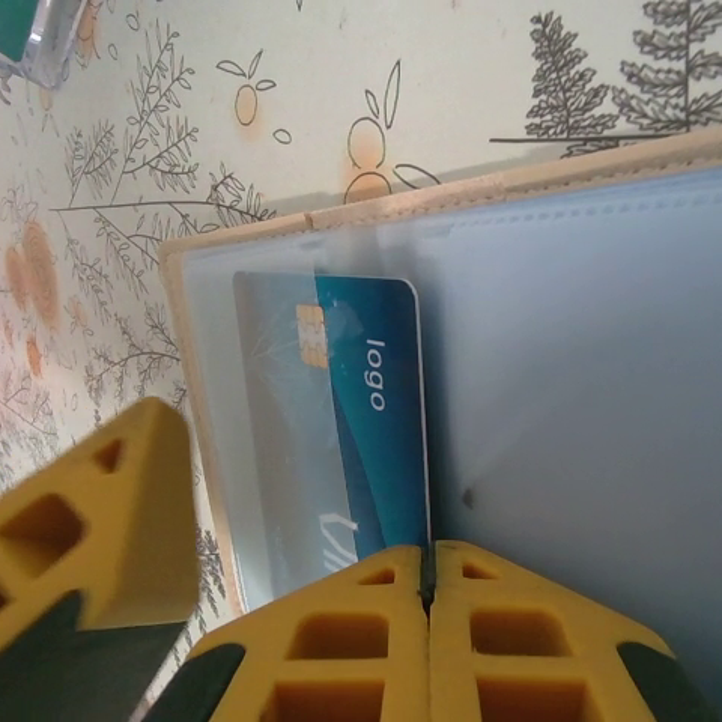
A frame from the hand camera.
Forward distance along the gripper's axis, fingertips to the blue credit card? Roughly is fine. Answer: approximately 2 centimetres
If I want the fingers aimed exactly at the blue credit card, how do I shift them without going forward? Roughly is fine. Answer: 2 centimetres left / 3 centimetres up
